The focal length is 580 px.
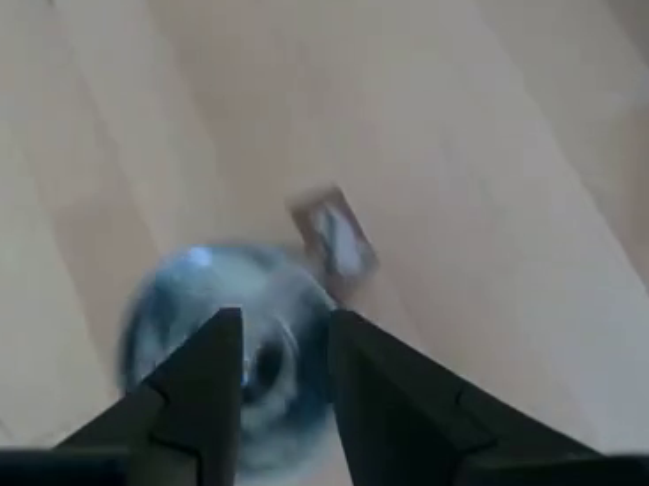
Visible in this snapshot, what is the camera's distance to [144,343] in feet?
0.590

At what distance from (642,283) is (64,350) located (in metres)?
0.264

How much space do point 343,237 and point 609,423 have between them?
13.4 centimetres

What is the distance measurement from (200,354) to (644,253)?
23.8 centimetres

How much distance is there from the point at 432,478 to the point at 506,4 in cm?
26.3

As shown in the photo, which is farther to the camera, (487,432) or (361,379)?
(361,379)

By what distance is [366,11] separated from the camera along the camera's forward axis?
28.4 cm

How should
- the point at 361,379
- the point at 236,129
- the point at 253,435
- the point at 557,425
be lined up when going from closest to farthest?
the point at 361,379
the point at 253,435
the point at 557,425
the point at 236,129

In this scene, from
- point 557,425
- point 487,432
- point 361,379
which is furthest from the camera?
point 557,425

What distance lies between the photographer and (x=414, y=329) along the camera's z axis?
265mm

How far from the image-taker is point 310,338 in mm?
179

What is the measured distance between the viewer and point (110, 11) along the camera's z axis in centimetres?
29.1

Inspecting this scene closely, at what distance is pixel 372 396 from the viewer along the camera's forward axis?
3.32 inches

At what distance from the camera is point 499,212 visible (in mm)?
269

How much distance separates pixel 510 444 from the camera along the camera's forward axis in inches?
2.52

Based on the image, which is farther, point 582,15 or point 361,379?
point 582,15

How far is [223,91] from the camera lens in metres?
0.283

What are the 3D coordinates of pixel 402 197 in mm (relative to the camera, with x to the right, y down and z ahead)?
(34, -21, 272)

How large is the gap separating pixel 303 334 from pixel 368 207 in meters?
0.107

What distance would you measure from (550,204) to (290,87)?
0.426 ft

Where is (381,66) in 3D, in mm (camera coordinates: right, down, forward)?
(26, -84, 280)

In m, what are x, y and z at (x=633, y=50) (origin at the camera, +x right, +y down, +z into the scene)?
(0.135, -0.085, 0.275)

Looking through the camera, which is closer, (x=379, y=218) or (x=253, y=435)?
(x=253, y=435)
